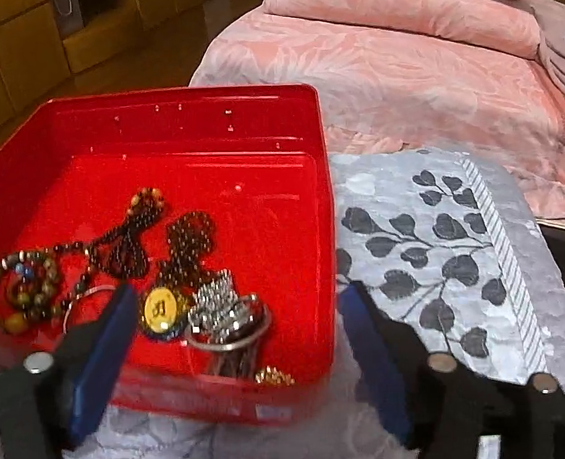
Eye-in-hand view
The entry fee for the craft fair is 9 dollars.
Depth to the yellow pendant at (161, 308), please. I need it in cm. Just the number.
21.2
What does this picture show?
A red plastic bin holding beaded necklaces, bangles and other jewelry sits on a patterned cloth, with dark gripper fingers in the foreground and pink bedding behind.
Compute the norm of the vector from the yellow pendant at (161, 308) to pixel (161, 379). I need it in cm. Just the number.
8.5
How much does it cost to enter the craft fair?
Entry to the craft fair costs 9 dollars.
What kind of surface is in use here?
It is a surface covered with a grey and white cloth printed with leaves.
